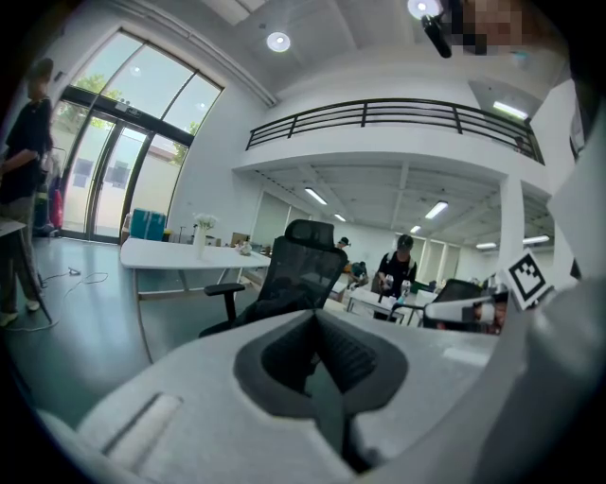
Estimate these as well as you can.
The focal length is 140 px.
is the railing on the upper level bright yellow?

No, the railing on the upper level is black.

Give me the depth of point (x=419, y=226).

about 4.35 m

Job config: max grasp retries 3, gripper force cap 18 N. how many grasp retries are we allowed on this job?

The job allows up to 3 grasp retries.

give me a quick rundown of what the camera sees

A fisheye wrist view of a bright, high-ceilinged workspace with a gripper in front, a black mesh office chair, white tables, a few people, glass doors on the left and a railed upper level.

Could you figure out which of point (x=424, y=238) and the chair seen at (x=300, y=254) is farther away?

point (x=424, y=238)

